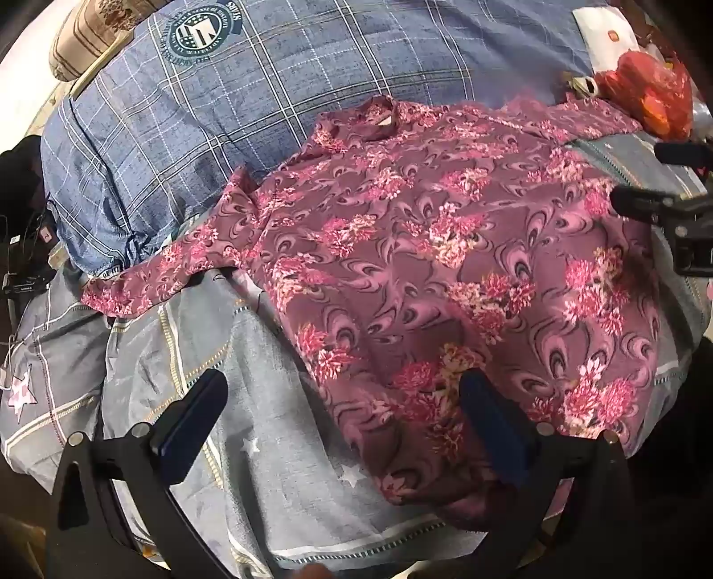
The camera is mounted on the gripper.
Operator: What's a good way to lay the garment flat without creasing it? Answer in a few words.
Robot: Grip its edges and pull gently
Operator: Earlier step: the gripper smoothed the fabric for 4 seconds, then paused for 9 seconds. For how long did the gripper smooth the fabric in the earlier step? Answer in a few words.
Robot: 4 seconds
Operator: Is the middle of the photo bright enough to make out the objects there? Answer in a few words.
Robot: Yes, it's well lit
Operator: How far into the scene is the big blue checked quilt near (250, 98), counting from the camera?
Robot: 0.337 m
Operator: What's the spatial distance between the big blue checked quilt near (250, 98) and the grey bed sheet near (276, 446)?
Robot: 0.458 m
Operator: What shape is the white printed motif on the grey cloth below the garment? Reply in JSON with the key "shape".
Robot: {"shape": "star"}
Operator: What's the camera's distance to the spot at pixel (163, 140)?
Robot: 0.328 m
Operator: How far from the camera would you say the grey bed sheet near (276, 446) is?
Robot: 0.158 m
